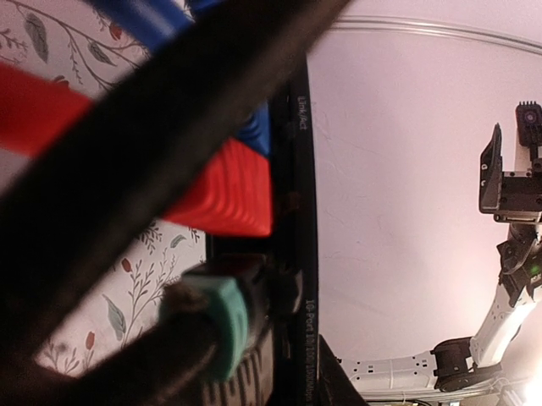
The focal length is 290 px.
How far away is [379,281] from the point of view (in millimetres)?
671

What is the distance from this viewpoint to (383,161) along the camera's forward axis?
63.9cm

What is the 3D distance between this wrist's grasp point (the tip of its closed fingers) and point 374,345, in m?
0.754

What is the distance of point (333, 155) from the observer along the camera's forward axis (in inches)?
25.99

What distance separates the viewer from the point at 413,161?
624 millimetres

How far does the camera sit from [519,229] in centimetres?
24.0

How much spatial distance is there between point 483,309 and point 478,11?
2.549 ft

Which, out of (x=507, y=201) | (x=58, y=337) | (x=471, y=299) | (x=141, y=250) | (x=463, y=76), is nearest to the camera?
(x=58, y=337)

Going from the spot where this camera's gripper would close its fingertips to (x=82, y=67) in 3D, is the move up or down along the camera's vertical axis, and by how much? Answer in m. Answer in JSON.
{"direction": "up", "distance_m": 0.115}

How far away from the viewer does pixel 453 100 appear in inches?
23.01

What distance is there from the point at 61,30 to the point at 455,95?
2.507 ft

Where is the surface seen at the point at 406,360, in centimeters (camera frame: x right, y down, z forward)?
(25.7, 30.2, 43.8)

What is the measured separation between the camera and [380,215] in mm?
654

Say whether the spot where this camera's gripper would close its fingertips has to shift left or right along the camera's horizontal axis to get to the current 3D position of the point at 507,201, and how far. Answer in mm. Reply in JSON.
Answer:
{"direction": "right", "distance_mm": 234}

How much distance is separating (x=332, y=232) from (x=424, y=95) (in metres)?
0.409

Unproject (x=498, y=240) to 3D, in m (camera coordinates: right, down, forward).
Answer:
(0.612, 0.111, 0.594)

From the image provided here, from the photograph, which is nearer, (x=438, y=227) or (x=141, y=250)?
(x=141, y=250)

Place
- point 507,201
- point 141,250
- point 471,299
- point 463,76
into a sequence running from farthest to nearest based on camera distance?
point 471,299 > point 463,76 > point 507,201 > point 141,250

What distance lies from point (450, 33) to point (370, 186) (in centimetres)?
46.1

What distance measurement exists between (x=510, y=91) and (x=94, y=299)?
90.8cm

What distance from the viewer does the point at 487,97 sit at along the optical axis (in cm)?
56.2

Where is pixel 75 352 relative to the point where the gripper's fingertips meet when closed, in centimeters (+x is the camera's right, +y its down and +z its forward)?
(-9.3, 2.2, 1.1)

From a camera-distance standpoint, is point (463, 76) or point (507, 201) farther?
point (463, 76)

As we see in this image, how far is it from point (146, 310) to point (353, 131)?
0.599 metres

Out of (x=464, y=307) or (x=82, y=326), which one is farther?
(x=464, y=307)

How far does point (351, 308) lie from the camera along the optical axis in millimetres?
694

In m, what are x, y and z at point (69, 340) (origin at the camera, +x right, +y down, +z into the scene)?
(-0.093, 0.067, 0.102)
